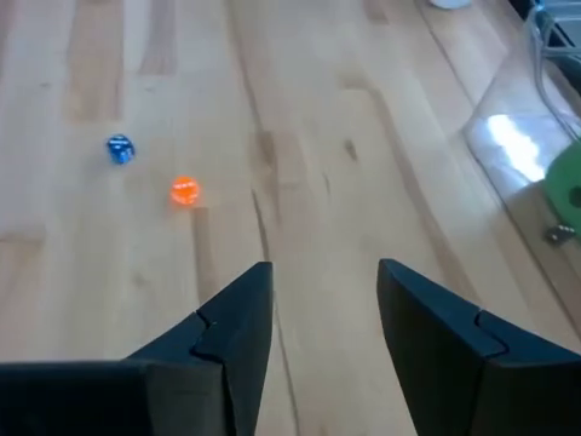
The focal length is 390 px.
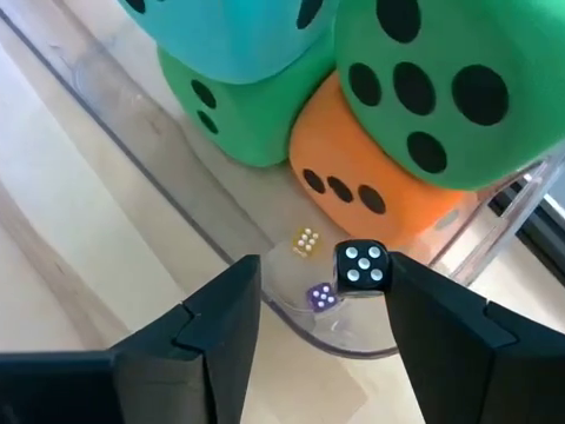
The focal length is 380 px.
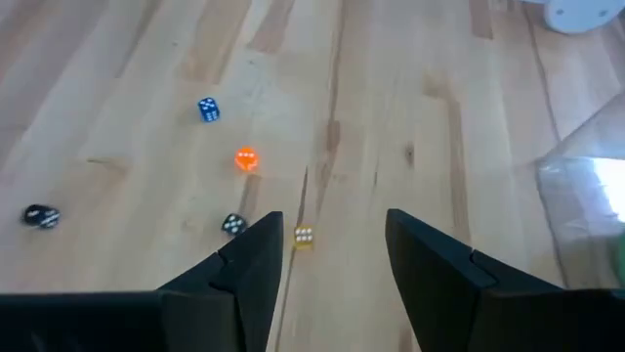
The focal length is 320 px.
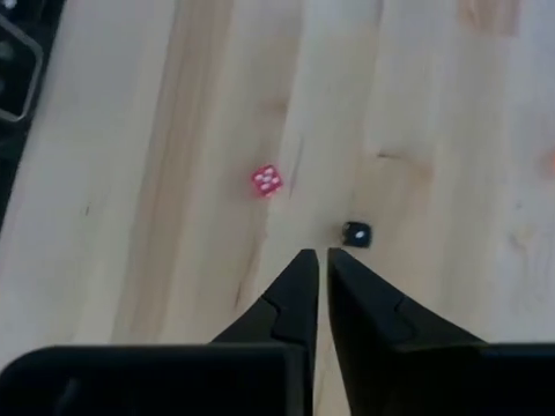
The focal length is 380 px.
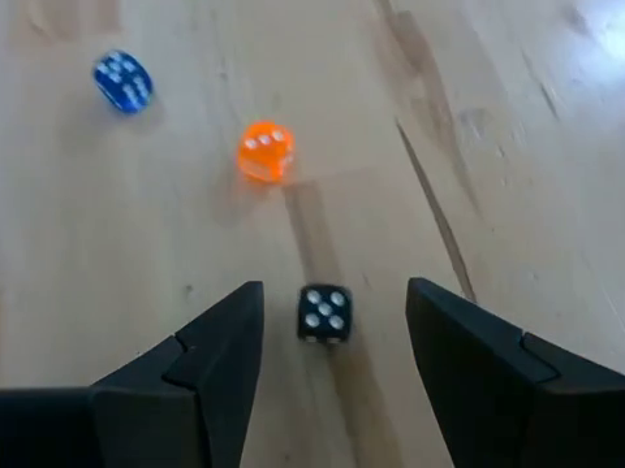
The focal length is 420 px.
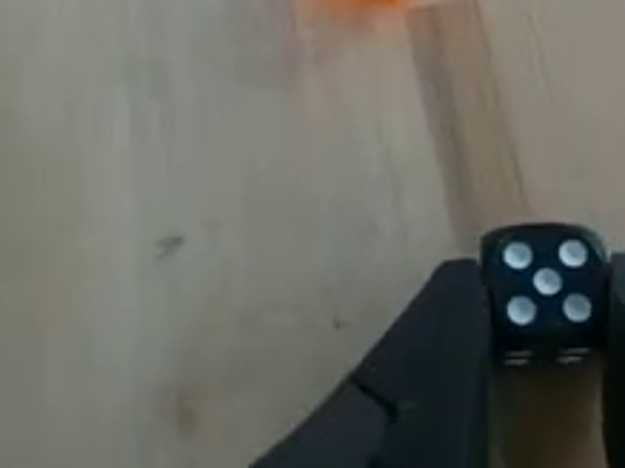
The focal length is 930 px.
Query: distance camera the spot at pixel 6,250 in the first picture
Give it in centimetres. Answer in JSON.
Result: {"value_cm": 23.2}
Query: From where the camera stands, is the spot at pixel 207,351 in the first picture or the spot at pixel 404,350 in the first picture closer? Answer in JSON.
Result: {"value": "spot at pixel 207,351 in the first picture"}
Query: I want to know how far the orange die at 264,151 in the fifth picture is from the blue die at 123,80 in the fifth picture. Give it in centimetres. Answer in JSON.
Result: {"value_cm": 5.4}
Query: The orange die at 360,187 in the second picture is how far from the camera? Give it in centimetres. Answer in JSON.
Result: {"value_cm": 17.5}
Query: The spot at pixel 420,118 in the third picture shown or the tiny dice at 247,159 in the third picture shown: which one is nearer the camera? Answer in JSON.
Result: {"value": "tiny dice at 247,159 in the third picture shown"}
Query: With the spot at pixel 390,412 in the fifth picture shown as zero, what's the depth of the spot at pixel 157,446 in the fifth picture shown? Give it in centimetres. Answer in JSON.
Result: {"value_cm": -6.4}
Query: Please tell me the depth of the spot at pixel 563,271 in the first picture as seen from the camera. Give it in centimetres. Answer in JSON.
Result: {"value_cm": 29.2}
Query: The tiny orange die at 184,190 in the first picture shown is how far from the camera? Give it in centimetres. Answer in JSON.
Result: {"value_cm": 25.9}
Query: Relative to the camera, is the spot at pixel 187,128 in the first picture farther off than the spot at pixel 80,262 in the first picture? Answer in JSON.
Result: {"value": true}
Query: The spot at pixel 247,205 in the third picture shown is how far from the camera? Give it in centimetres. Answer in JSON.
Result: {"value_cm": 23.7}
